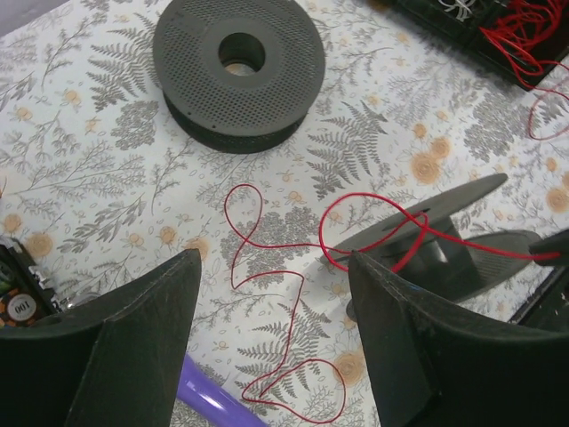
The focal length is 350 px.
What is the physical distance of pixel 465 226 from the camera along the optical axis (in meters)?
0.489

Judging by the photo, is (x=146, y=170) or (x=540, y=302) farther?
(x=540, y=302)

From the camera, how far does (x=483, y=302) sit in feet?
1.566

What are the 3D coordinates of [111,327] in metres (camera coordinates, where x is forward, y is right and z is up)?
(0.072, -0.035, -0.023)

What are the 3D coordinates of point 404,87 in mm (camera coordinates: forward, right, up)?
(506, 186, 188)

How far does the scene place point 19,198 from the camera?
0.399 meters

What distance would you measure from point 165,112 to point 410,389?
17.14 inches

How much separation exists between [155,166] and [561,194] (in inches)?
23.31

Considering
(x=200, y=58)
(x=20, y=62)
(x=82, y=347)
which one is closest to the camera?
(x=82, y=347)

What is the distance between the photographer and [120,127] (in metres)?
0.430

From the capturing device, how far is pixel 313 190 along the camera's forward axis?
18.08 inches

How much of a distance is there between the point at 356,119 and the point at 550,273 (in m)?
0.361

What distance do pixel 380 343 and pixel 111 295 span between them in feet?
0.263

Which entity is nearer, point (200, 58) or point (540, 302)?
point (200, 58)

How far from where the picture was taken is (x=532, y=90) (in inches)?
21.45

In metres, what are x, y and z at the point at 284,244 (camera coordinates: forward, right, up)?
(0.443, 0.008, -0.035)

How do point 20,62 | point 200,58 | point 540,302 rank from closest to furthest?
point 200,58, point 20,62, point 540,302

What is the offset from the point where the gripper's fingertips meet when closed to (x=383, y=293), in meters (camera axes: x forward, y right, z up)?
(-0.045, 0.033, -0.005)

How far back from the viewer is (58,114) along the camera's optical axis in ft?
1.379

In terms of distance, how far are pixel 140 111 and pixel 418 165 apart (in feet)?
1.245

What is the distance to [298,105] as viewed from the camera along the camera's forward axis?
1.320 ft

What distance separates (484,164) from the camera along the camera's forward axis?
0.509m

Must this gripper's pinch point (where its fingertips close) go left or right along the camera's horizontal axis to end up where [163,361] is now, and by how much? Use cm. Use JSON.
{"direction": "left", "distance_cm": 3.3}

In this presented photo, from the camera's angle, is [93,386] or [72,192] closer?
[93,386]

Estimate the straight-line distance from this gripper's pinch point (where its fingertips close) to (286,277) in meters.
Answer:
0.294

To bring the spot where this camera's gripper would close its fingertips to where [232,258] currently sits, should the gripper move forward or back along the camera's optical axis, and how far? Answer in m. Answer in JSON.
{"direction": "forward", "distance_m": 0.280}

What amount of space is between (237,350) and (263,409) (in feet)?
0.246
